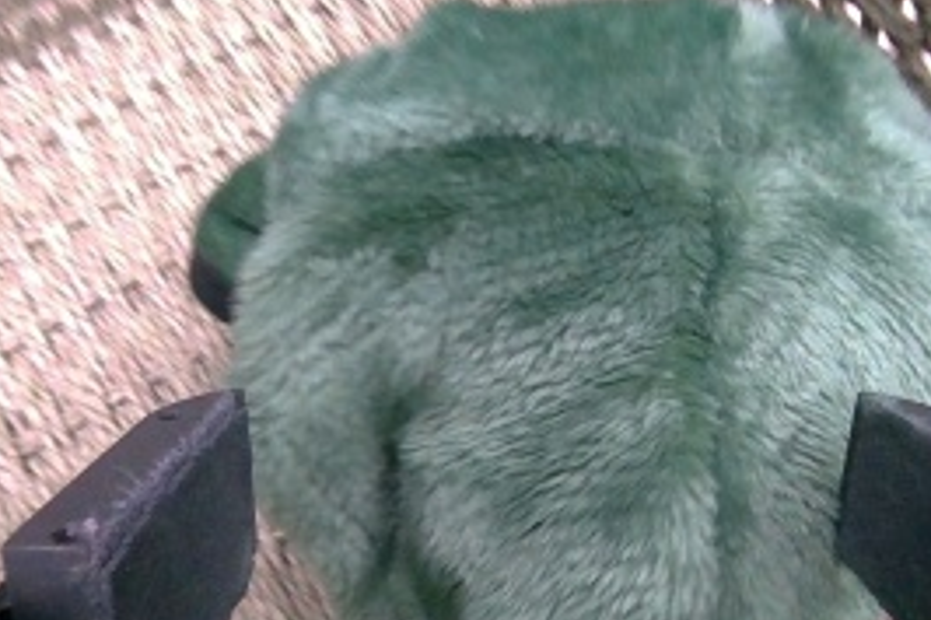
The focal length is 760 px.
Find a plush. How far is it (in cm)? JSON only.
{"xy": [610, 225], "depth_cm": 11.3}
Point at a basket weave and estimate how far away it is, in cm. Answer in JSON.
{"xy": [1, 113], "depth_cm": 20.8}
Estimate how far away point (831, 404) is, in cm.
10.1
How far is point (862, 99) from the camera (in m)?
0.118
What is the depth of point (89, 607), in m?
0.063
